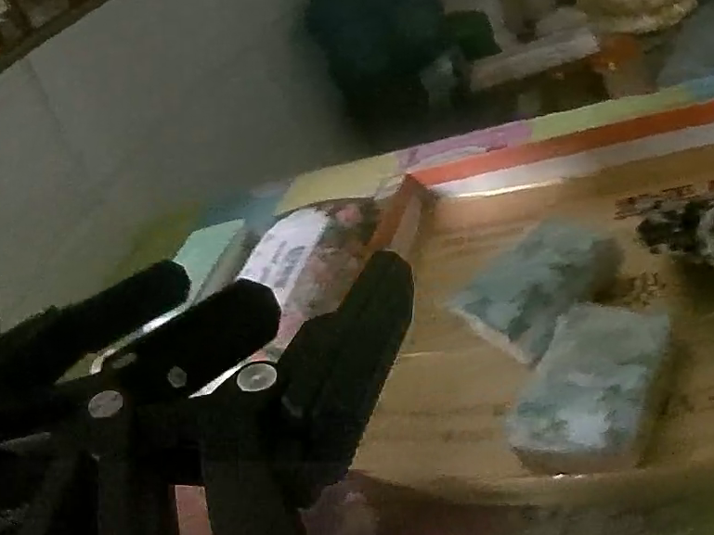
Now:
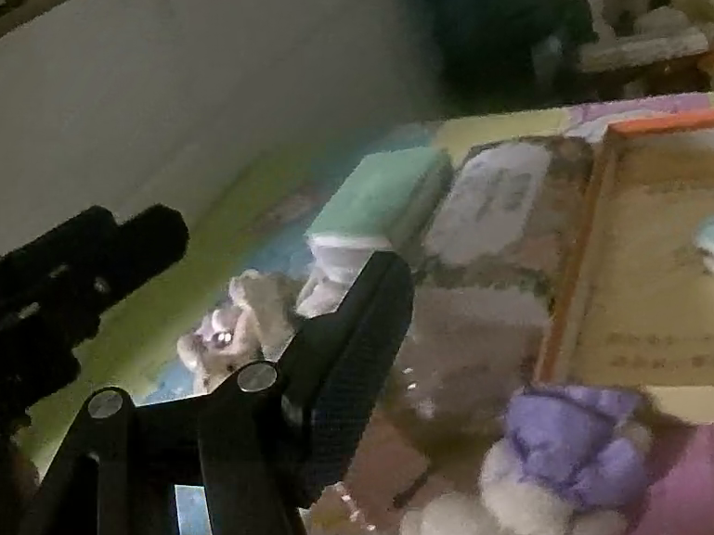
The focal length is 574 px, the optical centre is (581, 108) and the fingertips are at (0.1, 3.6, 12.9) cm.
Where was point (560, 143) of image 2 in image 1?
[342, 207]
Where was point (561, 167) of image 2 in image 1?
[333, 235]
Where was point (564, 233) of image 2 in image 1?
[320, 306]
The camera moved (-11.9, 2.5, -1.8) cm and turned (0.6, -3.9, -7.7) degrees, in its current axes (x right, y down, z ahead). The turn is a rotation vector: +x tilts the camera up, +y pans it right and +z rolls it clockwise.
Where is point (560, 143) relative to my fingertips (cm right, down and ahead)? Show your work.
Same point in image 1: (342, 207)
Lens distortion: too large to triangulate
Depth by eye ≈ 35.3 cm
Right of the camera = (x - centre x) * depth / focal length = (560 - 581) * 35.3 / 574 = -1.3 cm
Down from the camera = (y - centre y) * depth / focal length = (143 - 108) * 35.3 / 574 = 2.2 cm
From the fingertips = (right, down, depth) - fingertips = (-1.3, 2.2, 35.3) - (0.1, 3.6, 12.9) = (-1.4, -1.4, 22.4) cm
Between the fingers? no
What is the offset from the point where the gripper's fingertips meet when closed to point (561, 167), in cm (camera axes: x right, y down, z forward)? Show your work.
Same point in image 1: (333, 235)
Lens distortion: too large to triangulate
Depth by eye ≈ 33.0 cm
Right of the camera = (x - centre x) * depth / focal length = (561 - 581) * 33.0 / 574 = -1.1 cm
Down from the camera = (y - centre y) * depth / focal length = (167 - 108) * 33.0 / 574 = 3.4 cm
From the fingertips = (right, down, depth) - fingertips = (-1.1, 3.4, 33.0) - (0.1, 3.6, 12.9) = (-1.2, -0.2, 20.1) cm
Between the fingers? no
